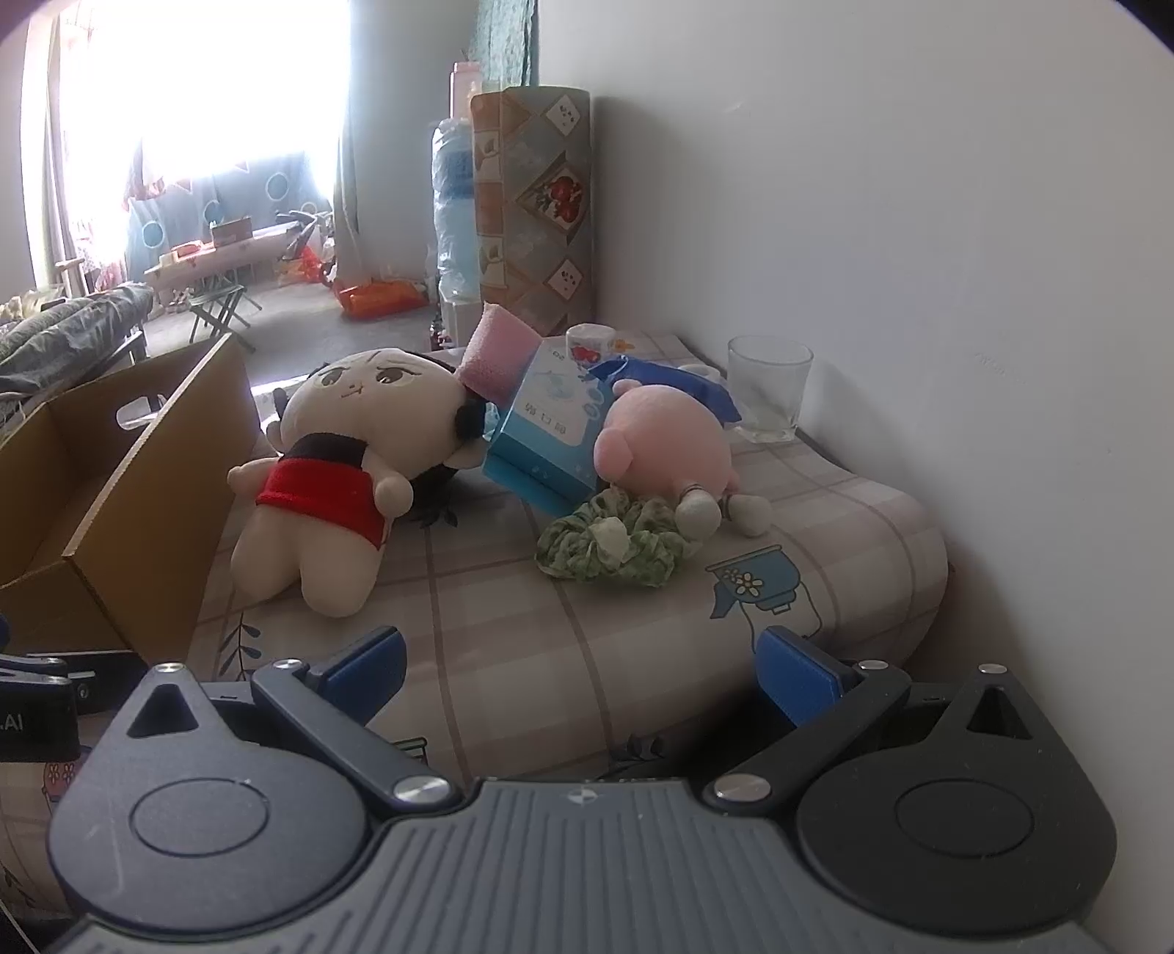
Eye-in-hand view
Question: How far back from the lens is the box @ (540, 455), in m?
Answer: About 0.323 m.

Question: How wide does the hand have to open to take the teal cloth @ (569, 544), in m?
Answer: About 0.086 m.

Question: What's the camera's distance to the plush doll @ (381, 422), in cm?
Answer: About 31.6 cm.

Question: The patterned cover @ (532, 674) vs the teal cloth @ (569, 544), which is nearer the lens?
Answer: The patterned cover.

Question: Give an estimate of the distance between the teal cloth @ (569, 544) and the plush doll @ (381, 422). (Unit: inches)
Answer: About 5.4 in.

